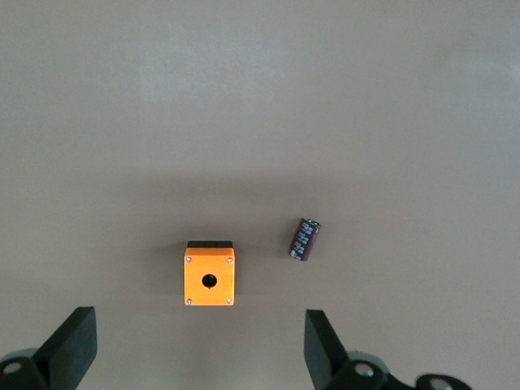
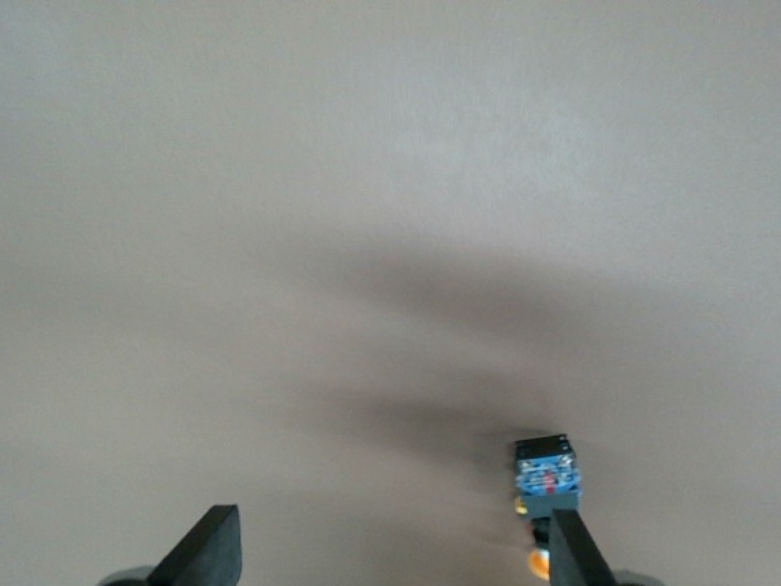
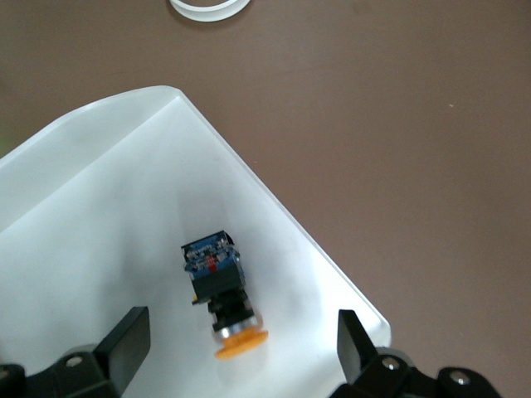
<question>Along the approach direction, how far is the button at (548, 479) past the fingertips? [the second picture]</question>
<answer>Approximately 5.4 in.</answer>
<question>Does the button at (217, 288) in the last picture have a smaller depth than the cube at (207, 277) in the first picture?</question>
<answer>Yes.</answer>
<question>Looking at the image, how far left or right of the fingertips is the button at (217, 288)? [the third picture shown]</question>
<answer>Left by 0.9 in.</answer>
